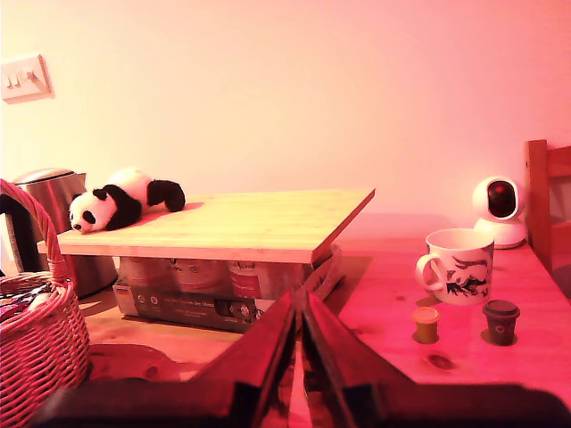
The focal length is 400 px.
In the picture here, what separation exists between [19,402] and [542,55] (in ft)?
2.86

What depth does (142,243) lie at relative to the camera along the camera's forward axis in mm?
537

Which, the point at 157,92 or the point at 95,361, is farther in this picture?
the point at 157,92

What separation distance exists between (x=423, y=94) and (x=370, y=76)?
10.3 centimetres

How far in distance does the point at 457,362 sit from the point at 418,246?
35.1cm

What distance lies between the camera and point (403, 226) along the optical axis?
2.710 feet

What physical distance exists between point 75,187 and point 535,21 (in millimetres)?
855

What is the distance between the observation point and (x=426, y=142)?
773 millimetres

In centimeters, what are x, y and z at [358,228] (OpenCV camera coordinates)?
(14.2, 3.1, 85.2)

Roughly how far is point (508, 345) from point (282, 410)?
430 mm

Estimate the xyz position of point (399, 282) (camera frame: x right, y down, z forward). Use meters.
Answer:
(0.168, 0.106, 0.629)

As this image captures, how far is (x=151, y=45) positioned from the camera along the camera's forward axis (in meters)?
0.86

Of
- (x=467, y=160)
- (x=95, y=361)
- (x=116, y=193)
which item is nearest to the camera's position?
(x=95, y=361)

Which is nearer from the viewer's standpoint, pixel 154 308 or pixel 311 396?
pixel 311 396

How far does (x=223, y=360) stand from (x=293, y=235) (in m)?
0.39

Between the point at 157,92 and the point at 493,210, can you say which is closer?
the point at 493,210

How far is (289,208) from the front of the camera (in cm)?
61.2

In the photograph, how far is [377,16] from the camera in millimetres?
733

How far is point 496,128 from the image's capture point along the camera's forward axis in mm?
736

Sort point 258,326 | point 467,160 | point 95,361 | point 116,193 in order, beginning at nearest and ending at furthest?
point 258,326, point 95,361, point 116,193, point 467,160

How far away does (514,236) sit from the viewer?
702 mm

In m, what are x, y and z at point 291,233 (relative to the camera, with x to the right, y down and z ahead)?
(0.001, 0.023, 0.489)

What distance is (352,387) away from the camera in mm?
70
